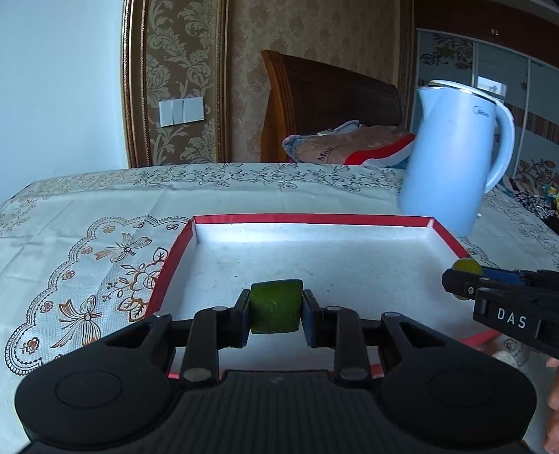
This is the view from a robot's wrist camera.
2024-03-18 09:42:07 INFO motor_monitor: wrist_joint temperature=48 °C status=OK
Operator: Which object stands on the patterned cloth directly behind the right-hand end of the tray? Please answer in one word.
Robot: Pitcher
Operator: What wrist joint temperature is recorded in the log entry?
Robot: 48 °C
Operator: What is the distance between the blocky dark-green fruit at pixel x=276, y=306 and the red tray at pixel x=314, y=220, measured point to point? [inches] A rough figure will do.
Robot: 7 inches.
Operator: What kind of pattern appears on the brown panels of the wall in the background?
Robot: The brown wall panels bear an ornate floral and leafy pattern.
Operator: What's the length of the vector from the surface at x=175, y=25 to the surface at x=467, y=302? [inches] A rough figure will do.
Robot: 40 inches.
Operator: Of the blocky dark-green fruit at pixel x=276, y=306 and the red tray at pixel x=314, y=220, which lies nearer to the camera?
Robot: The blocky dark-green fruit.
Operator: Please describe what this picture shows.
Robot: A black two-fingered gripper holds a dark green object in front of a red-rimmed white tray on a surface covered with a patterned cloth, with a light blue pitcher and a wooden headboard behind it.
